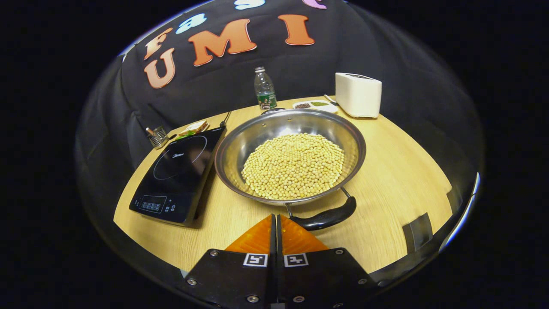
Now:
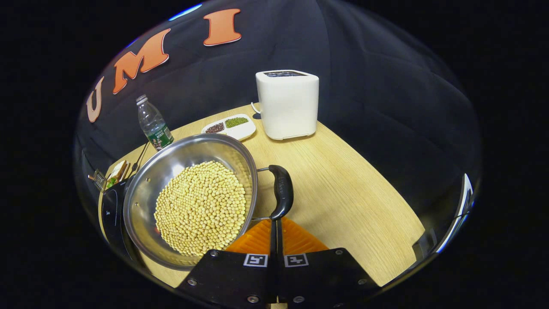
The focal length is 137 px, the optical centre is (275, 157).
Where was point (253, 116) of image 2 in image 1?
[330, 102]
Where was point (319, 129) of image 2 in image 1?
[379, 116]
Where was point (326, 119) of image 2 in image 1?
hidden
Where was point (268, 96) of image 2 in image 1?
[349, 88]
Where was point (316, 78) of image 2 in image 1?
[380, 82]
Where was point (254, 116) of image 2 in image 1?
[331, 102]
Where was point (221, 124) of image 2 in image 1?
[307, 104]
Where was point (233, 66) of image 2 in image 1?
[311, 64]
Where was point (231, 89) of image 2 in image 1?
[309, 82]
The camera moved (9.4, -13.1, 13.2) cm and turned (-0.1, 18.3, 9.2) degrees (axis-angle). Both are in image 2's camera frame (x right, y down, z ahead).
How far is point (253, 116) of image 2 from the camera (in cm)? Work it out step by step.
Match in image 1: (330, 102)
Lens distortion: too large to triangulate
Depth by eye ≈ 43.3 cm
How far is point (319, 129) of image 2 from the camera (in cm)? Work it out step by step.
Match in image 1: (379, 116)
Lens distortion: too large to triangulate
Depth by eye ≈ 33.5 cm
